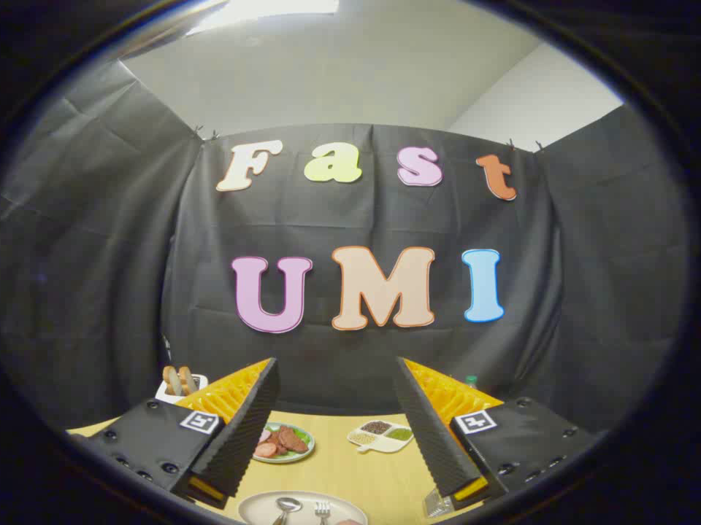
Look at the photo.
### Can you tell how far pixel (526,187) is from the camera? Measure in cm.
86.7

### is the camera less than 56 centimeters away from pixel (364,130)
No

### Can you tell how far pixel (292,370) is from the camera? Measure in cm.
72.9

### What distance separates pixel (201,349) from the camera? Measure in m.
0.734

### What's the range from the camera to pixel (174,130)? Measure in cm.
87.4

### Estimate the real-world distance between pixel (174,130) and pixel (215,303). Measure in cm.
117.2

